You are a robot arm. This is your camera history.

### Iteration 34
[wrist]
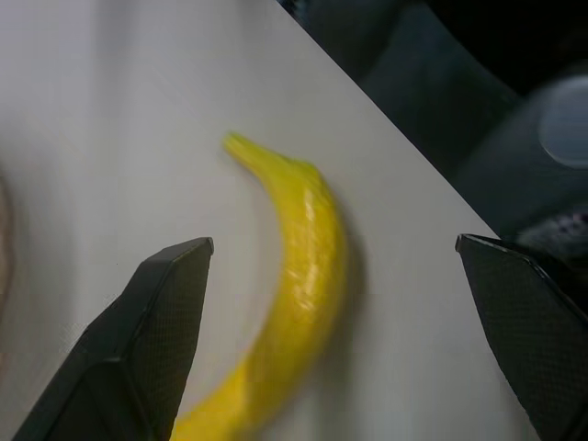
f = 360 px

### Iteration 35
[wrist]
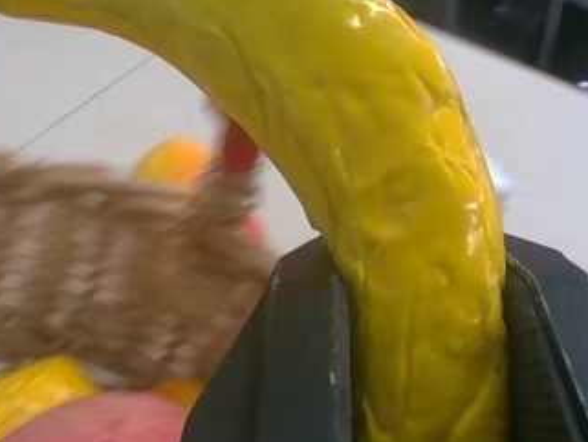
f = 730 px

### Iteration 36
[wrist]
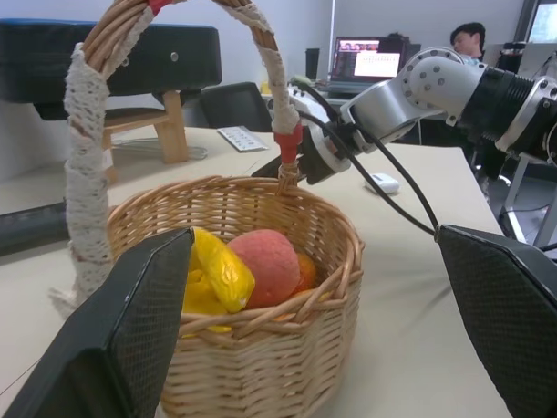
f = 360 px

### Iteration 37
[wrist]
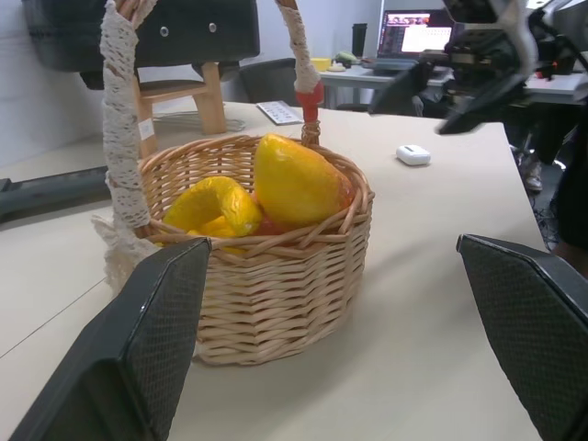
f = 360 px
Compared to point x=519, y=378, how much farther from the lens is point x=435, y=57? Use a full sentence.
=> Measured from the camera, point x=435, y=57 sits behind point x=519, y=378 by 22.6 centimetres.
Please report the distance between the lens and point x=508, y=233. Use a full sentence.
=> From the viewpoint of this photo, point x=508, y=233 is 41.9 centimetres away.
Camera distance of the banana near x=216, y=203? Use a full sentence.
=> Relative to the camera, the banana near x=216, y=203 sits at a depth of 25.4 centimetres.
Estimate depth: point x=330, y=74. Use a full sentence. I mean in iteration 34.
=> Point x=330, y=74 lies at roughly 17.8 centimetres from the camera.
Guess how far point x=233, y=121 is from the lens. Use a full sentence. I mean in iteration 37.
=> Point x=233, y=121 sits 76.3 centimetres from the camera.
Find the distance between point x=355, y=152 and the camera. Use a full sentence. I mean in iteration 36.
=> Measured from the camera, point x=355, y=152 is 37.9 centimetres away.
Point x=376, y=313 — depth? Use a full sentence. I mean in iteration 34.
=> The depth of point x=376, y=313 is 14.0 centimetres.
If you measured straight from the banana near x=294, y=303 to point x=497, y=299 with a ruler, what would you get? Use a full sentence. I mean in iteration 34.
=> Between the banana near x=294, y=303 and point x=497, y=299, the distance is 6.7 centimetres.
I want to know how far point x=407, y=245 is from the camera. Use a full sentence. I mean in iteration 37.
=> The z-distance from the camera to point x=407, y=245 is 36.5 centimetres.
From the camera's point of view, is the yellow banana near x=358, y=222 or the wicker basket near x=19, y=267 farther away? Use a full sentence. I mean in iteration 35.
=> Comparing the wicker basket near x=19, y=267 with the yellow banana near x=358, y=222, the object at greater depth is the wicker basket.
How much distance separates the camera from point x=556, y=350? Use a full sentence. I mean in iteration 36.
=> The z-distance from the camera to point x=556, y=350 is 6.1 centimetres.
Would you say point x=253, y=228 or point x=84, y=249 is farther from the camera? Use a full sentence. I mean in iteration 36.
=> Comparing point x=253, y=228 with point x=84, y=249, the object at greater depth is point x=253, y=228.
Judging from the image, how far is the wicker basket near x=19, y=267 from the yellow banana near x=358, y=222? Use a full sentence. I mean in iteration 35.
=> The Euclidean distance from the wicker basket near x=19, y=267 to the yellow banana near x=358, y=222 measures 19.8 centimetres.
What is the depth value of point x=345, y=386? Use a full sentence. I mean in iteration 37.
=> The range from the camera to point x=345, y=386 is 22.6 centimetres.
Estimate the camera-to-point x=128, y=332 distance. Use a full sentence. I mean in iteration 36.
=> Point x=128, y=332 sits 6.1 centimetres from the camera.
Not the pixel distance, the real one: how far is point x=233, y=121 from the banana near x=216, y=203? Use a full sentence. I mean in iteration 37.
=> The banana near x=216, y=203 lies at a distance from point x=233, y=121 of about 55.2 centimetres.
